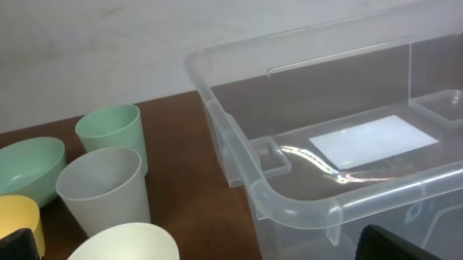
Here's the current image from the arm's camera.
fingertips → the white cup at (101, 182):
25.7 cm
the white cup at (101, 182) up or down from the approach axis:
down
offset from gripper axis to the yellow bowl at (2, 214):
left by 20.5 cm, then down by 15.8 cm
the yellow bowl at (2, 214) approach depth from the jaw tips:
19.5 cm
